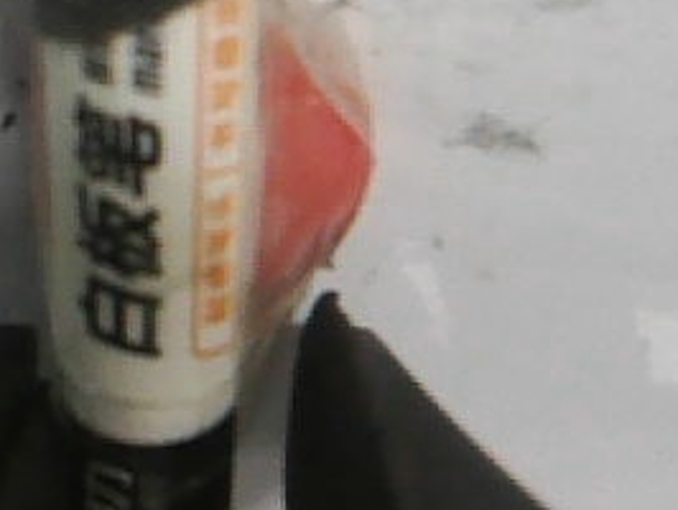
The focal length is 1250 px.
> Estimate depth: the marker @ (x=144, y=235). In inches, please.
3.5
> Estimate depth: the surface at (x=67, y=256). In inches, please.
3.6
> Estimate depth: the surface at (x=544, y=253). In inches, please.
4.9
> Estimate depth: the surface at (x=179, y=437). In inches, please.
4.0
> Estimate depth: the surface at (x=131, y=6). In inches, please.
3.1
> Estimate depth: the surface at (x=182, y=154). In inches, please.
3.4
